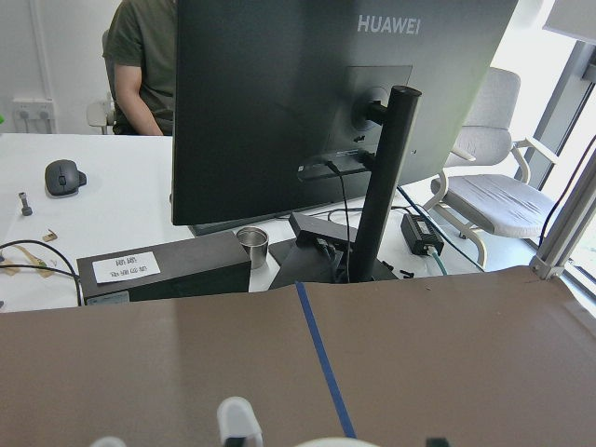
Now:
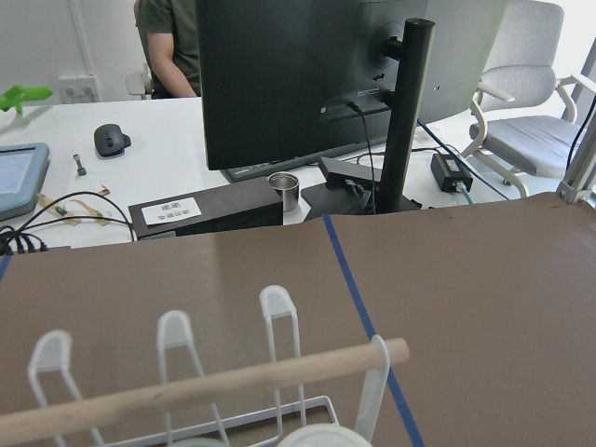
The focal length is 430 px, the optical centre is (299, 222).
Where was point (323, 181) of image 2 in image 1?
[293, 236]
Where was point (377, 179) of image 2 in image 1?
[350, 239]
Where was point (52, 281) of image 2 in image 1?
out of view
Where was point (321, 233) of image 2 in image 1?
[294, 304]
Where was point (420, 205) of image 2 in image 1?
[391, 267]
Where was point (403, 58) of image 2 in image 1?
[387, 124]
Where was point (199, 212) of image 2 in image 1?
[158, 270]
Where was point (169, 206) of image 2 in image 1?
[125, 261]
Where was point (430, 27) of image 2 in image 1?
[417, 97]
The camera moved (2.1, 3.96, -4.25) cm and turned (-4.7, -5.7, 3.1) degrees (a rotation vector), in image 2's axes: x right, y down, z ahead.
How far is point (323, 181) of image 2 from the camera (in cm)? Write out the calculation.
Match in image 1: (293, 236)
Lens distortion: small
With the camera's turn undone = (293, 236) rotated by (4.7, 5.7, -3.1) degrees = (336, 200)
Shift in y = 200 - 181 = 19 px
Pixels from centre = 200 - 222 = -22 px
Depth = (focal length * move down - pixels from centre * move ahead) / shift = (430 * 3.96 - (-22) * (-4.25)) / 19 = (1702.8 - 93.5) / 19 = 1609.3 / 19 = 84.7 cm
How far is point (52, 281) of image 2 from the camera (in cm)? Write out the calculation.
Match in image 1: out of view, so can't triangulate
Depth by eye ~ 48.7 cm
